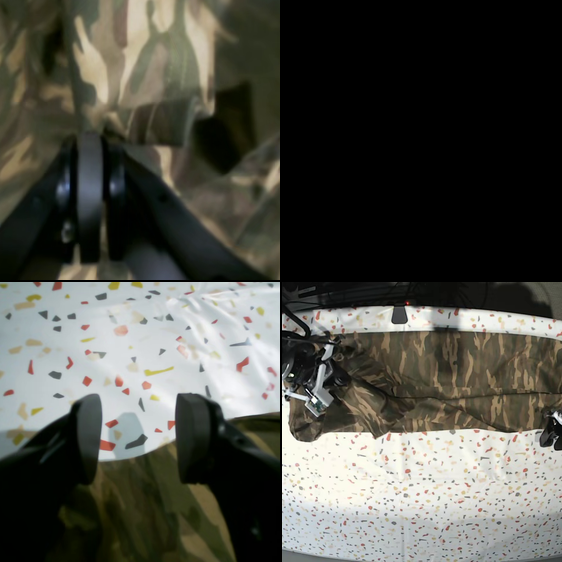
Q1. Pixel [246, 117] closer than 11 cm to the lens?
A1. No

Q2. distance camera pixel [244, 66]
A2. 24.2 cm

Q3. Depth to pixel [57, 111], please.
A3. 22.9 cm

Q4. Pixel [239, 67] to pixel [220, 274], how far?
A4. 20.8 cm

Q5. Tell me if pixel [220, 274] is beyond 10 cm from the camera.
A5. No

Q6. From where this photo was taken, how far away is pixel [14, 127]?
A6. 22.4 cm

Q7. camera to pixel [239, 67] distance pls
A7. 24.1 cm

